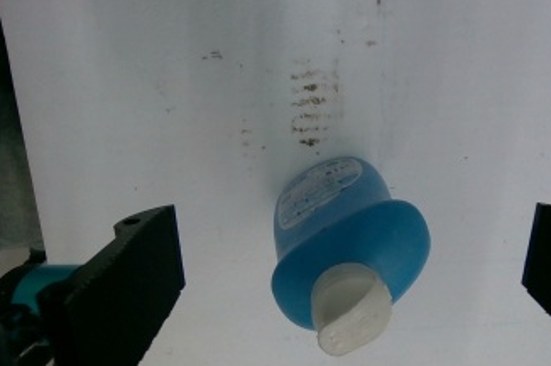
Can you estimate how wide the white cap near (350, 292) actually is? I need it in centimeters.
3.2 centimeters
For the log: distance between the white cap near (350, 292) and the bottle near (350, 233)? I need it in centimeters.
3.3 centimeters
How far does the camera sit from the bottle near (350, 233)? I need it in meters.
0.168 meters
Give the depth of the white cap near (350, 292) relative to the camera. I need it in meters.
0.142 meters
